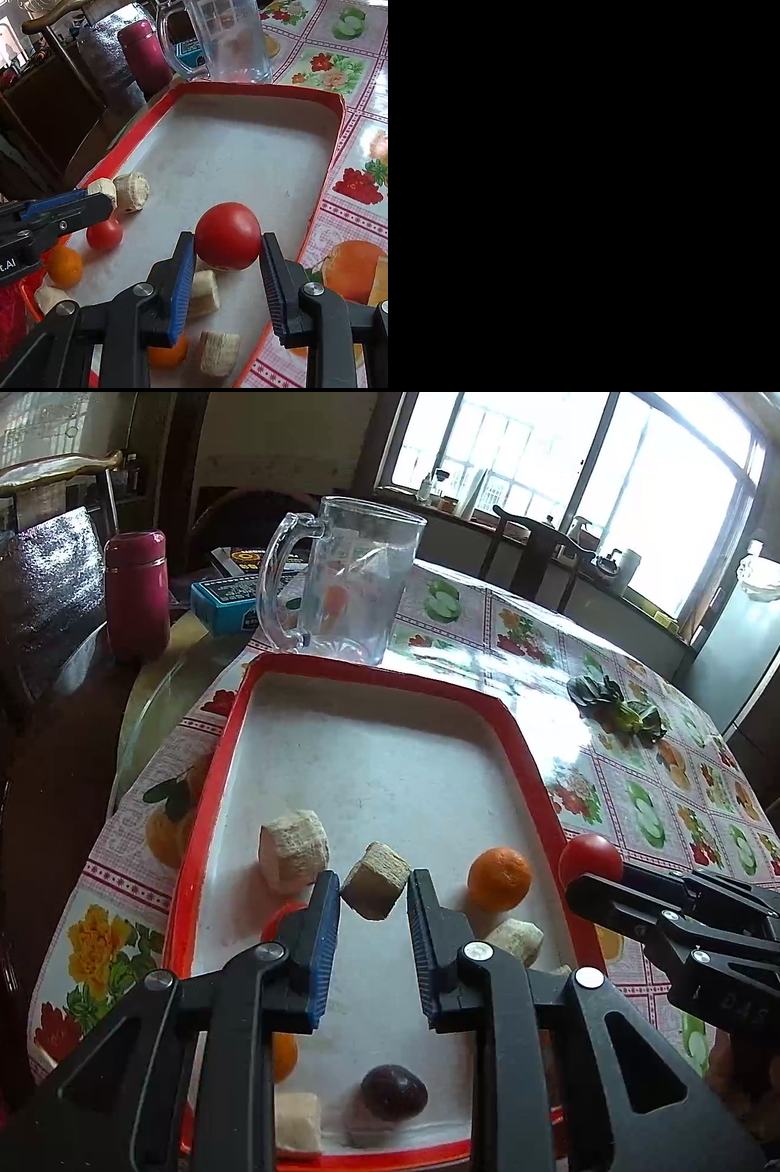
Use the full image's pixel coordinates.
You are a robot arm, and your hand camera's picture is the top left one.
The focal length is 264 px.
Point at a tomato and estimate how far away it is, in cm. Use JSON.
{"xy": [227, 237], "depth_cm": 11.0}
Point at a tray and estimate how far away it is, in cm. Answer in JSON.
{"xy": [261, 89], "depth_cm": 26.9}
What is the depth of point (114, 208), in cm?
16.8
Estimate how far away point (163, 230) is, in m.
0.211
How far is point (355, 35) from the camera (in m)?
0.318
